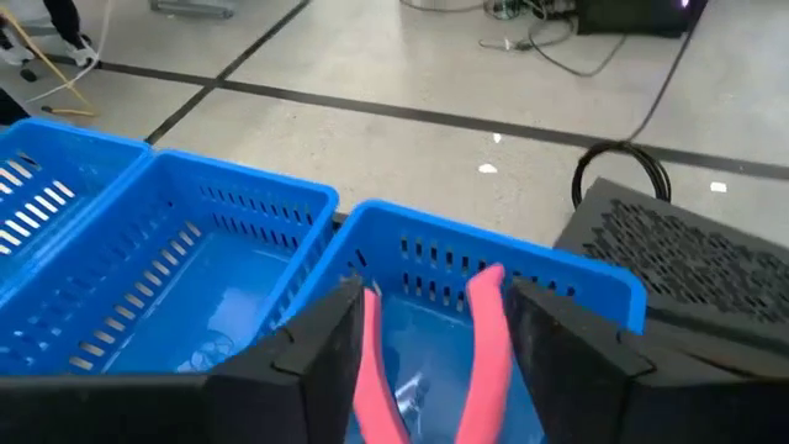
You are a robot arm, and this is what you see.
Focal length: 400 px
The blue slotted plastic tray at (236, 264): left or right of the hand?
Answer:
left
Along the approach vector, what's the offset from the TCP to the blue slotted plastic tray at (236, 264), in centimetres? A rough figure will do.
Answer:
11
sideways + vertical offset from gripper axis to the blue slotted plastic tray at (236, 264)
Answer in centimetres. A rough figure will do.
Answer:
left: 10, down: 4
